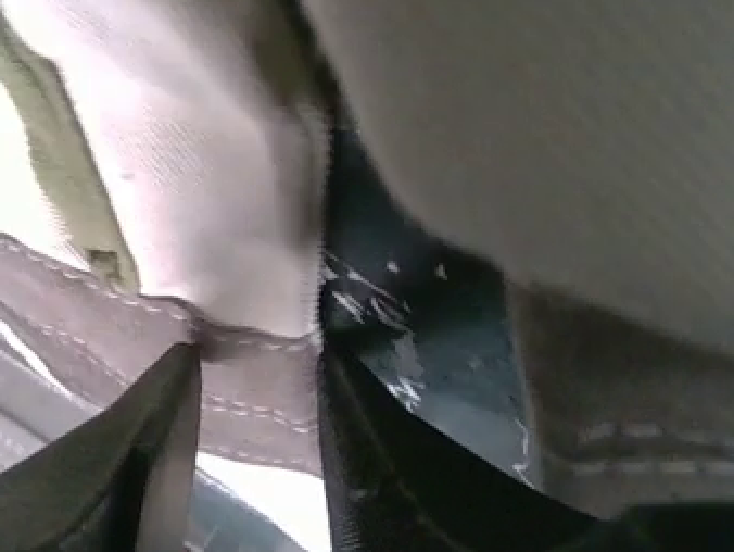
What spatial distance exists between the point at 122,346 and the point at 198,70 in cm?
9.8

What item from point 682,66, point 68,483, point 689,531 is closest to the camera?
point 689,531

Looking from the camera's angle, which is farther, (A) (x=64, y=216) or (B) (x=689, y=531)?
(A) (x=64, y=216)

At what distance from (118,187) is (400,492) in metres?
0.056

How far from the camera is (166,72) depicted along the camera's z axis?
84 millimetres

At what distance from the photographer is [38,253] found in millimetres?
149

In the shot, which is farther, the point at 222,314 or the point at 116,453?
the point at 222,314

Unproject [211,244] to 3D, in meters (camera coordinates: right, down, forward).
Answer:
(-0.022, -0.004, 0.116)

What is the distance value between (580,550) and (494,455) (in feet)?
0.368

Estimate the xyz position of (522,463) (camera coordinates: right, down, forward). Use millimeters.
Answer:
(25, 31, 145)

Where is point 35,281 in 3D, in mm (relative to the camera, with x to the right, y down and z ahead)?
(-65, 1, 161)

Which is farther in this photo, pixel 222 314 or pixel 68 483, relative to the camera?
pixel 222 314

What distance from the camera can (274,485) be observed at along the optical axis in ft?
0.734

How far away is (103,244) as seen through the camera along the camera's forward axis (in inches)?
5.12

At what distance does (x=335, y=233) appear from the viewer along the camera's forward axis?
0.113 metres

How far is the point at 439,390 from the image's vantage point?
139 mm

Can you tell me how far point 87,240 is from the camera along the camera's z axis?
131 mm

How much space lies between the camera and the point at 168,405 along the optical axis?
109 mm

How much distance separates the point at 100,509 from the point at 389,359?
0.070m

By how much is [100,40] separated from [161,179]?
2.5cm

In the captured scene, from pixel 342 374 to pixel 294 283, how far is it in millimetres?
16

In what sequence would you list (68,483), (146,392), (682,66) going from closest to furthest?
(682,66), (68,483), (146,392)

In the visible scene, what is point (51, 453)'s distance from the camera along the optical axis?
9.1 cm
